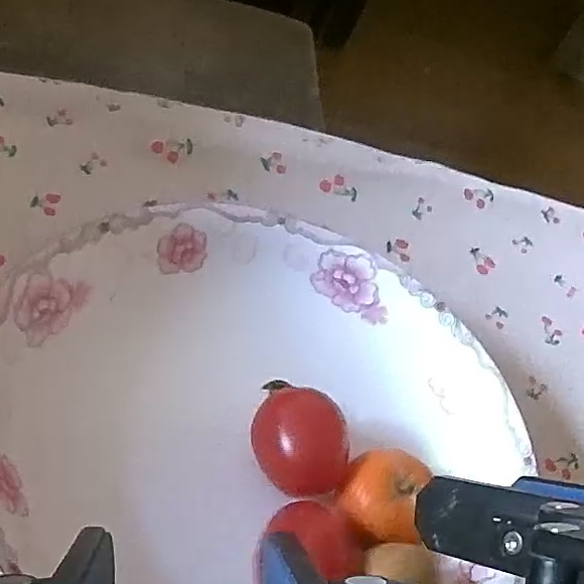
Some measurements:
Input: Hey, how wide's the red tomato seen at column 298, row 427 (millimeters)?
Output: Close to 31 mm.
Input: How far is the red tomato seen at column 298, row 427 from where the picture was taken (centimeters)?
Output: About 23 cm.
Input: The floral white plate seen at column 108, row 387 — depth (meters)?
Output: Maybe 0.25 m.
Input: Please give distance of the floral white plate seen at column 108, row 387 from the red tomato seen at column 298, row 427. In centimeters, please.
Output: approx 6 cm
